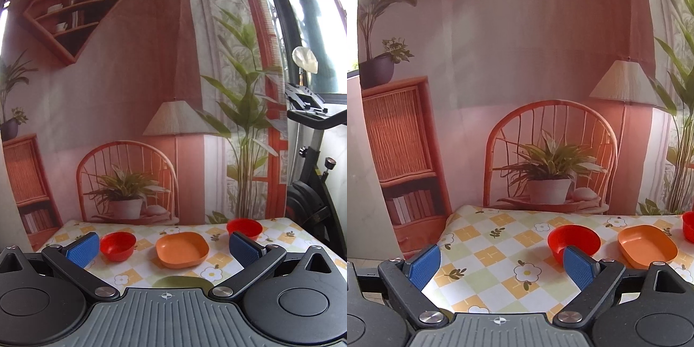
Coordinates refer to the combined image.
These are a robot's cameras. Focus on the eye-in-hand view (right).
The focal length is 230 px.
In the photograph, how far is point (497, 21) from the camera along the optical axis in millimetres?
513

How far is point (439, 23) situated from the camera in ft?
1.628

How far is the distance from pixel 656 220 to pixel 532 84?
21.13 inches

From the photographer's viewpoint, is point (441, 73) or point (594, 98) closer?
point (441, 73)

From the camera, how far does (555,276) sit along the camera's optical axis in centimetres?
45.3

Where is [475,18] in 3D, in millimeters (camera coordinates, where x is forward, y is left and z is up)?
(504, 106, 404)

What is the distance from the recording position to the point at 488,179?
0.718m

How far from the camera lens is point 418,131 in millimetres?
615

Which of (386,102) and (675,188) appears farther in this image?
(675,188)

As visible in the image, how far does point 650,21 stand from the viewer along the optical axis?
527 mm

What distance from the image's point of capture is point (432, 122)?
0.611 m

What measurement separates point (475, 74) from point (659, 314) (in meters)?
0.616

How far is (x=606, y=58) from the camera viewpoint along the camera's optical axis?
0.572m

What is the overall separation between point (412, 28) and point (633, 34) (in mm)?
614

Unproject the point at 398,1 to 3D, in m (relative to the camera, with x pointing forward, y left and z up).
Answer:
(0.447, 0.313, 0.480)

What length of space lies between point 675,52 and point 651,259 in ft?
2.079

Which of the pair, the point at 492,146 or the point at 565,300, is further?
the point at 492,146
